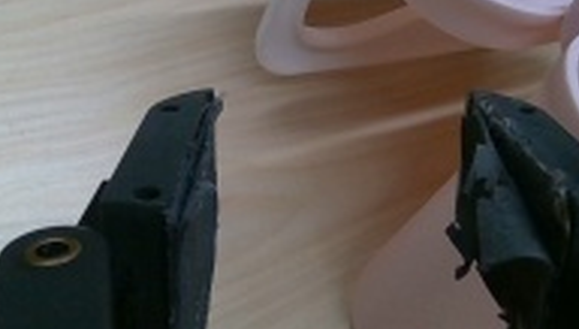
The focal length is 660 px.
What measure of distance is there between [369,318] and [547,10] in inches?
4.48

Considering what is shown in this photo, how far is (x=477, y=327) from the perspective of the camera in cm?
17.9

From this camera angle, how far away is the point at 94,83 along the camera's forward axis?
9.80 inches

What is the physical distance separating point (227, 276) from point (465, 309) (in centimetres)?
8.3

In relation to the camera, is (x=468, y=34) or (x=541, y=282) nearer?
(x=541, y=282)

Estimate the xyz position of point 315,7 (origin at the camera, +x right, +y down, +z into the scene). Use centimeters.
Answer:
(1.2, -7.7, 31.7)

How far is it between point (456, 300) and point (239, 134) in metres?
0.113

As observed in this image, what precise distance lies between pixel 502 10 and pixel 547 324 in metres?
0.096

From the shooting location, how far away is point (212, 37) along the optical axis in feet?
0.930

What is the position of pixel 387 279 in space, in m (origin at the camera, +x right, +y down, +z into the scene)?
(0.031, 0.036, 0.209)

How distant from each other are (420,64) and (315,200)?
0.350 ft

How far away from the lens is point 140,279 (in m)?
0.077

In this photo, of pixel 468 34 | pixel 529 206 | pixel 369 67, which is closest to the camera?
pixel 529 206

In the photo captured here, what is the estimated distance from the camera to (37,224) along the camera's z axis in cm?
21.3

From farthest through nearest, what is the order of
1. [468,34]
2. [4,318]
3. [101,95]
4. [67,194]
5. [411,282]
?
[101,95] > [67,194] > [411,282] > [468,34] > [4,318]

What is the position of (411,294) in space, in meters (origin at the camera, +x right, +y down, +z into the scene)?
(0.036, 0.038, 0.200)

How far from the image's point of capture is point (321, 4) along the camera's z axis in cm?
31.9

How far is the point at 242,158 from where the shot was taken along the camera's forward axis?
0.255 m

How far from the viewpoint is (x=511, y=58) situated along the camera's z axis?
0.353 meters

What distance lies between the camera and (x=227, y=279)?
0.742 ft

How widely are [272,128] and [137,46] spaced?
0.065 meters

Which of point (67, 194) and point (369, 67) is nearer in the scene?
point (67, 194)

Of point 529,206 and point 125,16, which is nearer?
point 529,206
